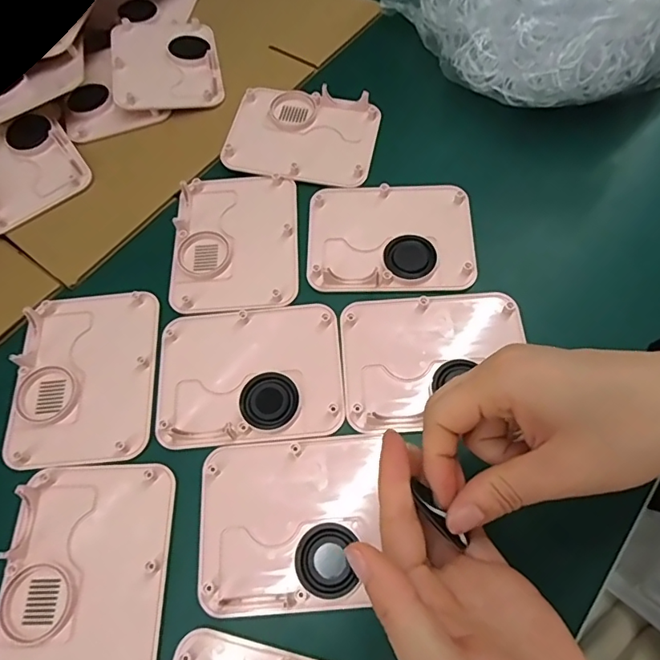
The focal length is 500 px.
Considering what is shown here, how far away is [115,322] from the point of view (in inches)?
14.61

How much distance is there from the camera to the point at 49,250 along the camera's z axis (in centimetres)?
40.4

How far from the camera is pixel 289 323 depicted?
361 mm

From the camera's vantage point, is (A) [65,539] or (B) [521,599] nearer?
(B) [521,599]

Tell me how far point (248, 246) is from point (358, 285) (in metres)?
0.10

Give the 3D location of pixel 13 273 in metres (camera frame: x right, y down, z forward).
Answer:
(-0.249, -0.044, 0.395)

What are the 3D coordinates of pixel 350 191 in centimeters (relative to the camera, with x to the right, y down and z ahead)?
(1.7, -11.4, 41.1)

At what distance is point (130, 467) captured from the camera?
322 mm

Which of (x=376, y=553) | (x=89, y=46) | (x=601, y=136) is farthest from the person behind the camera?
(x=89, y=46)

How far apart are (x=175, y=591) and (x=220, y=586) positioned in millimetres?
27

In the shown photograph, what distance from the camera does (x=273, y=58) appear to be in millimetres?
486

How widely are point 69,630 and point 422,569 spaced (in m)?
0.21

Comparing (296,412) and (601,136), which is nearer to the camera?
(296,412)

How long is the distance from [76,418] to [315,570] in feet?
0.63

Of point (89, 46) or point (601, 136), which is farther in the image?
point (89, 46)

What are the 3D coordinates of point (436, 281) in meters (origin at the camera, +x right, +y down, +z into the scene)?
(0.079, -0.036, 0.371)

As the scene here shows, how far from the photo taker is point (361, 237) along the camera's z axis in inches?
15.46

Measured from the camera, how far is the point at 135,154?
441mm

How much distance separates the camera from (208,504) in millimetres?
309

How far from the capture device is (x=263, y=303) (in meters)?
0.37

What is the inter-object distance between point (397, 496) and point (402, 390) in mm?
114

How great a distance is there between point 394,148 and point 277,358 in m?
0.21

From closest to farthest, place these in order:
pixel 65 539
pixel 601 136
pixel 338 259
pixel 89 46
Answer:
pixel 65 539 → pixel 338 259 → pixel 601 136 → pixel 89 46
